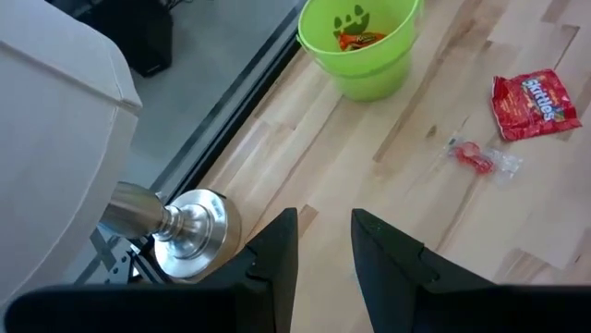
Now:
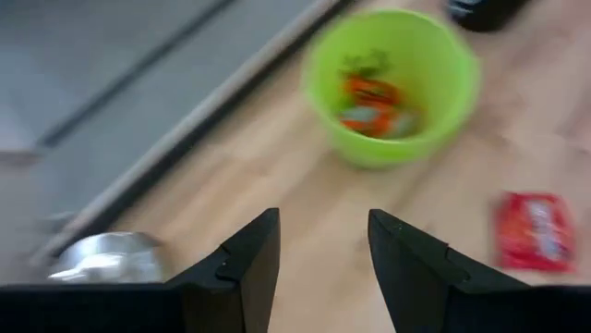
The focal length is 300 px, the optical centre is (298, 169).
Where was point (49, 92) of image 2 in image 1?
[143, 158]
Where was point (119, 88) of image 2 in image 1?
[192, 141]
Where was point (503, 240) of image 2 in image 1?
[504, 119]
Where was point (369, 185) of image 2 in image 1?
[378, 110]
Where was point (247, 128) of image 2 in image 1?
[277, 99]
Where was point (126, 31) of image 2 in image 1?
[192, 96]
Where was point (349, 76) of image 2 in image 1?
[342, 34]
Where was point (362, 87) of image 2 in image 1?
[351, 39]
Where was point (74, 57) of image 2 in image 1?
[157, 127]
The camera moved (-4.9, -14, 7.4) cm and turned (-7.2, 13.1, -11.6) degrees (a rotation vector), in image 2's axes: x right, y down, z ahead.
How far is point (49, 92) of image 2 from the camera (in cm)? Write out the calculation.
Match in image 1: (143, 158)
Lens distortion: small
With the camera's turn undone = (143, 158) rotated by (7.2, -13.1, 11.6) degrees = (49, 70)
Shift in y = 70 - 92 = -22 px
Pixels from centre = 70 - 169 = -99 px
Depth = (focal length × move down - pixels from centre × move ahead) / shift = (300 × (-14) - (-99) × 7.4) / (-22) = (-4200 - (-732.6)) / (-22) = -3467.4 / (-22) = 157.6 cm
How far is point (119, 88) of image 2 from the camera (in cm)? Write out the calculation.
Match in image 1: (192, 141)
Lens distortion: small
With the camera's turn undone = (192, 141) rotated by (7.2, -13.1, 11.6) degrees = (116, 65)
Shift in y = 65 - 88 = -23 px
Pixels from centre = 65 - 169 = -104 px
Depth = (focal length × move down - pixels from centre × move ahead) / shift = (300 × (-14) - (-104) × 7.4) / (-23) = (-4200 - (-769.6)) / (-23) = -3430.4 / (-23) = 149.1 cm
